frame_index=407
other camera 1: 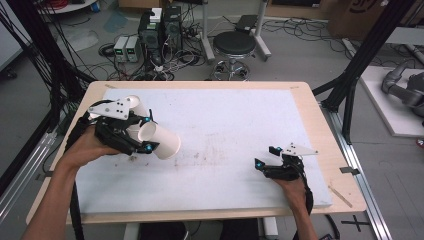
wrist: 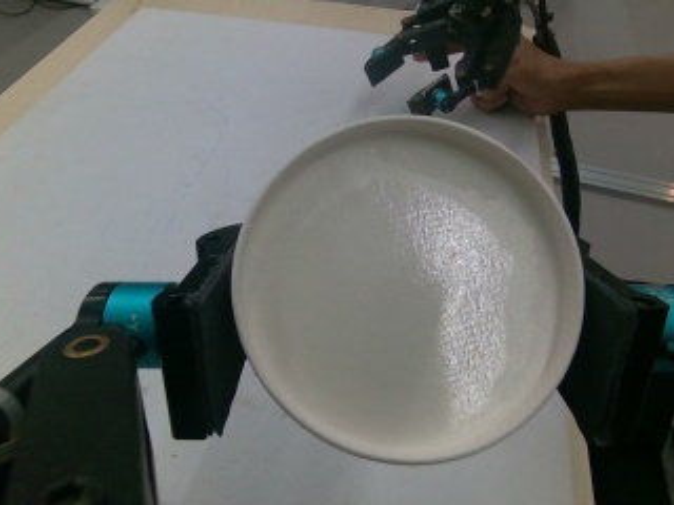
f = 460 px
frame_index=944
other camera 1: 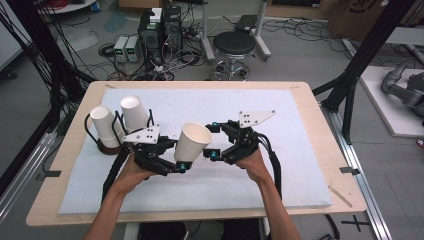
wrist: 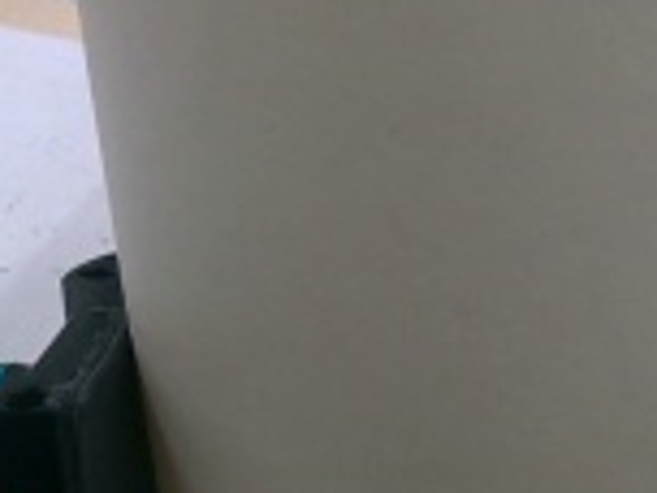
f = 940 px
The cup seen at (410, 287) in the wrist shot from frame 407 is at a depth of 3.2 in.
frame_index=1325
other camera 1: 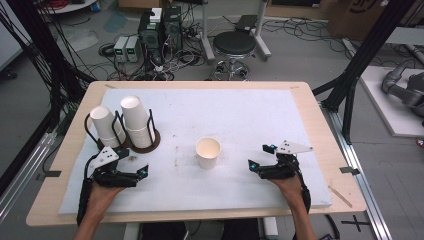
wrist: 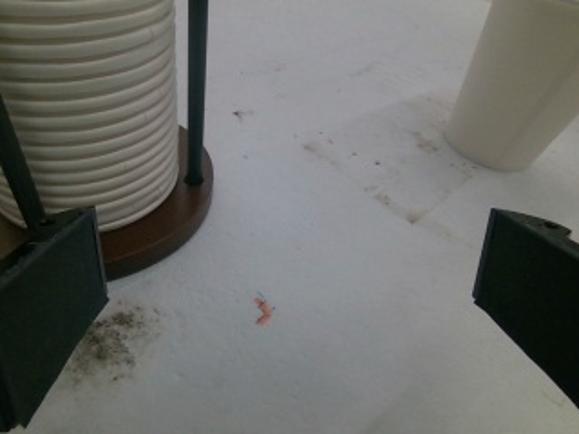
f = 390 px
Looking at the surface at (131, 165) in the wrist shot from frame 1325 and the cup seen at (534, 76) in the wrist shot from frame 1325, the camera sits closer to the surface at (131, 165) in the wrist shot from frame 1325.
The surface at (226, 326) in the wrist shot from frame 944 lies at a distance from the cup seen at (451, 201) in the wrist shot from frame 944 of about 0.8 in.
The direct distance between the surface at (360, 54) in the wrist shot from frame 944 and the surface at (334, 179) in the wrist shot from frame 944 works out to 0.3 in.
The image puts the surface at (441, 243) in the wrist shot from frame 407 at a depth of 3.3 in.
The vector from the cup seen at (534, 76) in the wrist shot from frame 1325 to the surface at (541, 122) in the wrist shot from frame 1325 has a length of 1.0 in.
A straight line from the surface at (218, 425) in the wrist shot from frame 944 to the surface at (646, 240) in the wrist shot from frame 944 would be 1.4 in long.
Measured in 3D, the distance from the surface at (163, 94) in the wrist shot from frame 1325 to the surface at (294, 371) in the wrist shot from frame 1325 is 3.9 in.
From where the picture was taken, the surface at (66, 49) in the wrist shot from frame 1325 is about 3.7 in away.
